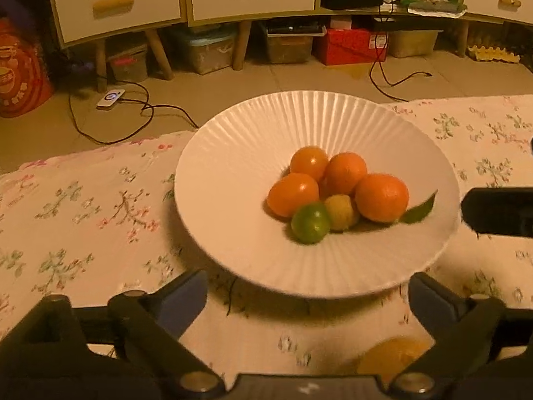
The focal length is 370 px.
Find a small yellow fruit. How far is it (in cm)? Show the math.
Pixel: (342, 210)
Edges: (338, 194), (347, 229)
Span in the image = √((347 - 338)² + (229 - 194)²) = 36 px
True span ≈ 2.6 cm
Distance from the camera = focal length × true span / span in the image = 370 × 2.6 / 36 = 26.7 cm
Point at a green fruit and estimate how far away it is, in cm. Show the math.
Pixel: (309, 222)
Edges: (291, 229), (330, 219)
Span in the image = √((330 - 291)² + (229 - 219)²) = 40 px
True span ≈ 2.7 cm
Distance from the camera = focal length × true span / span in the image = 370 × 2.7 / 40 = 25.0 cm
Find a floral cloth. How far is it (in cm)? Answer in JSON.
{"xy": [88, 226], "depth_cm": 26.0}
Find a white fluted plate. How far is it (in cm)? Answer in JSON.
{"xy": [233, 162], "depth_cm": 29.2}
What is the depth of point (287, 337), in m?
0.216
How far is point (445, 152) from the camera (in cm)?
35.5
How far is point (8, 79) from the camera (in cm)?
83.5
